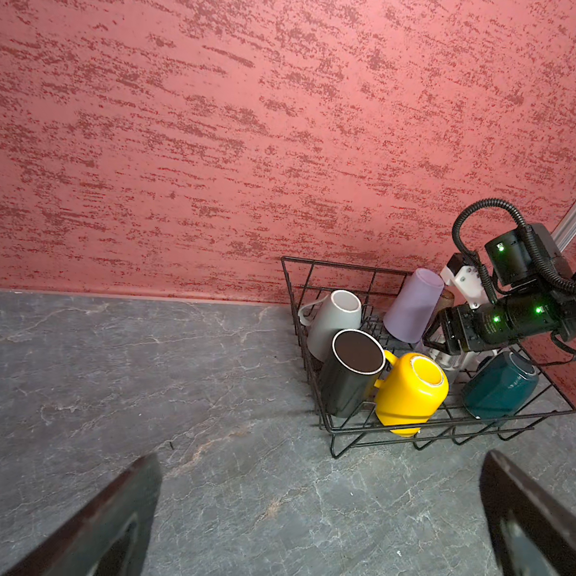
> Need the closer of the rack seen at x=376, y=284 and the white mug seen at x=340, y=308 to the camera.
The white mug is nearer.
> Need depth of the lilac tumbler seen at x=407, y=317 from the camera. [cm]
I'd say 65.0 cm.
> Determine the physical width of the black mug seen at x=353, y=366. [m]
I'd estimate 0.073 m.
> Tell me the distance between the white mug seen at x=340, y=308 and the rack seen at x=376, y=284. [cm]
Looks like 26.1 cm.
